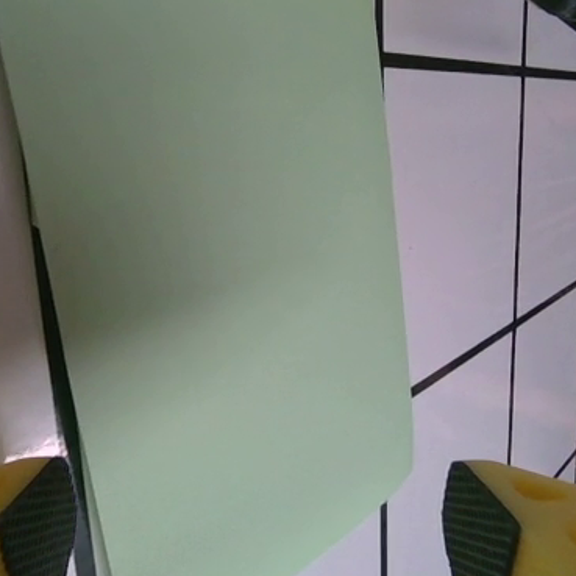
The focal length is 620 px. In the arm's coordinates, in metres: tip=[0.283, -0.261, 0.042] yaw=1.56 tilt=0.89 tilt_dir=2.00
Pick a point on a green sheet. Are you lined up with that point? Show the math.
Green sheet: pixel (184, 25)
Going straight down, the gripper lands at: (127, 430)
Error right in the image ≈ 0.014 m
Error up in the image ≈ 0.075 m
Image right, in the arm's axes = (cos(yaw), sin(yaw)) = (cos(1.56), sin(1.56)) = (0.011, 1.000)
Image up, in the arm's axes = (-sin(yaw), cos(yaw)) = (-1.000, 0.011)
Move = error right × image right + error up × image up = 0.014 × (0.011, 1.000) + 0.075 × (-1.000, 0.011) = (-0.075, 0.015) m
New position = tip + move = (0.283, -0.261) + (-0.075, 0.015) = (0.208, -0.246) m
Distance to move = √((-0.075)² + 0.015²) = 0.076 m
Lined up (within 0.02 m)? 0.076 ≥ 0.02, so no
